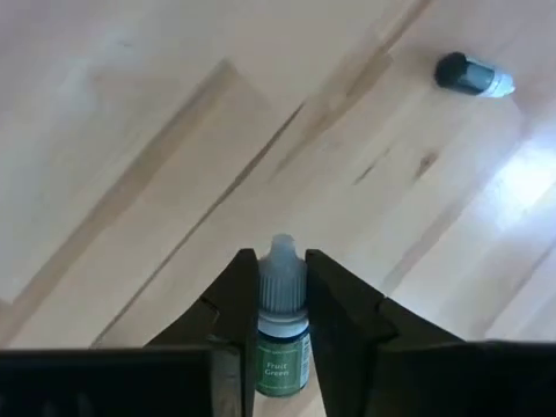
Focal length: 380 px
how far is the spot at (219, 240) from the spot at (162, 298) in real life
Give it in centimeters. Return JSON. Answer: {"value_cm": 4.3}
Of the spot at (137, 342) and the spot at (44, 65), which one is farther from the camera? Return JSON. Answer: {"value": "spot at (137, 342)"}
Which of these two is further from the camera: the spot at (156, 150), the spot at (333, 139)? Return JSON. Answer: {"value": "spot at (333, 139)"}
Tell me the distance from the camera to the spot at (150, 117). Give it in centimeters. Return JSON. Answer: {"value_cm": 16.7}
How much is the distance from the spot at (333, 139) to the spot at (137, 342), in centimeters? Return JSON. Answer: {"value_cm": 15.0}
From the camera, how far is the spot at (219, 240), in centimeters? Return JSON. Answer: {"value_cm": 19.6}
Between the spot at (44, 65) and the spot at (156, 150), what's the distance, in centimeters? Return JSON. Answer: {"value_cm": 5.6}
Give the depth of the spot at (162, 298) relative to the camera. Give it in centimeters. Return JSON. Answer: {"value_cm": 19.4}
